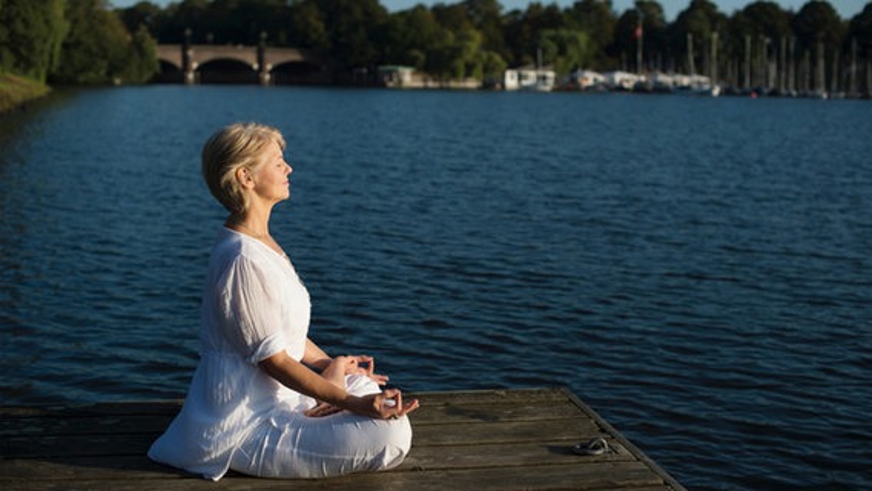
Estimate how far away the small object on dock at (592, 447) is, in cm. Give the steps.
Edge pixels: (574, 452), (609, 443)
Real size: about 16.9 cm
Size in the image = sqrt((609 - 574)^2 + (452 - 443)^2) = 36 px
Focal length: about 1080 px
Depth = focal length * real size / size in the image = 1080 * 16.9 / 36 = 507.0 cm
